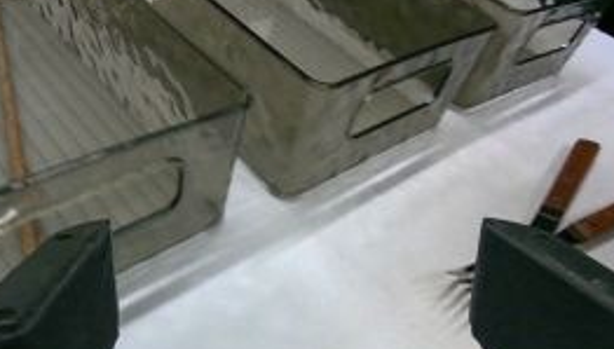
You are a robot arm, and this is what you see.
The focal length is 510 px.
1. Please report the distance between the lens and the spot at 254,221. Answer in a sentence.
The distance between the lens and the spot at 254,221 is 26.2 centimeters.
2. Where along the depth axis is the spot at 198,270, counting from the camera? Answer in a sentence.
Looking through the camera, the spot at 198,270 is about 23.2 centimeters away.
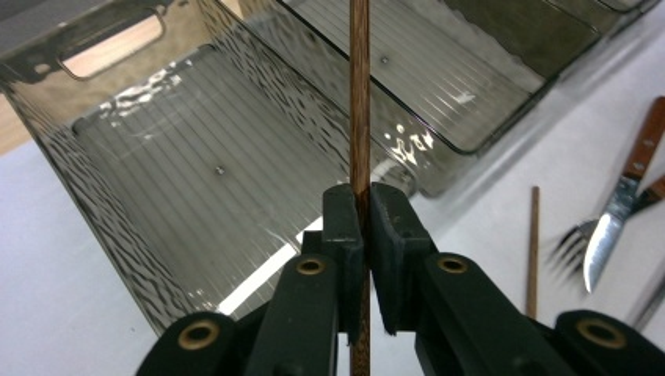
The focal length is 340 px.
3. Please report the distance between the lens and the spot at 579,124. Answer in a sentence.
The distance between the lens and the spot at 579,124 is 29.9 centimeters.
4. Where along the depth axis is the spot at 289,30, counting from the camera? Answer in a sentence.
Looking through the camera, the spot at 289,30 is about 26.6 centimeters away.
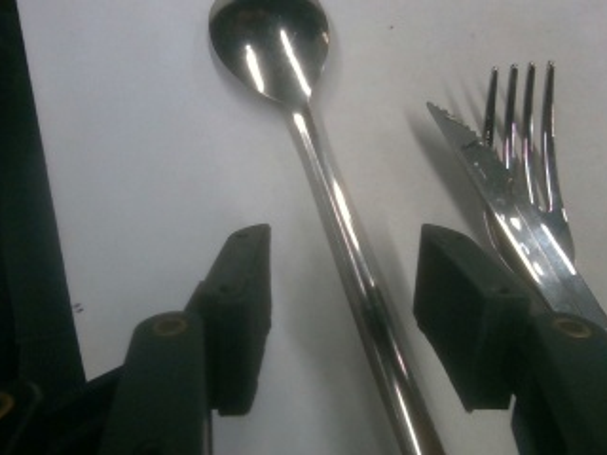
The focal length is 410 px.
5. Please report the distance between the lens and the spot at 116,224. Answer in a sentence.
The distance between the lens and the spot at 116,224 is 12.7 centimeters.
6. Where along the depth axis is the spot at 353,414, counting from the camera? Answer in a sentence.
Looking through the camera, the spot at 353,414 is about 11.6 centimeters away.
